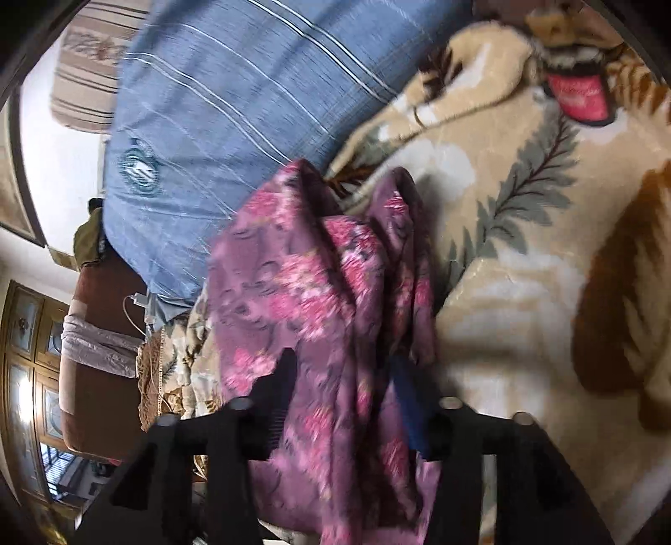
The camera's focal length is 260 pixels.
By my estimate, pixel column 475, row 367 is one hundred sixteen millimetres from the camera.
By my estimate, pixel column 204, row 429 is sixty-five millimetres from the camera.
Pixel column 519, row 217 lies at roughly one hundred thirteen millimetres from the camera.
The distance between the camera and pixel column 327, row 85 comes out to two hundred eight millimetres.
Relative to pixel column 407, row 330, pixel column 137, row 240 is further back by four hundred two millimetres.
Looking through the camera, pixel column 390, row 281 is about one hundred thirty-five millimetres away.
The direct distance between pixel column 327, row 85 and pixel column 137, row 240 works out to six hundred thirty-two millimetres.
